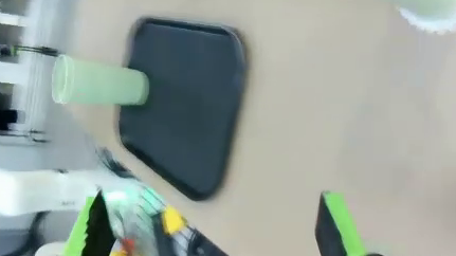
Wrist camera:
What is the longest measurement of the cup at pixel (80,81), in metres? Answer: 0.182 metres.
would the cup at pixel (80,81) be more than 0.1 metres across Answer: No.
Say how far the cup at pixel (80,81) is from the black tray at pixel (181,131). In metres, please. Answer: 0.191 metres.
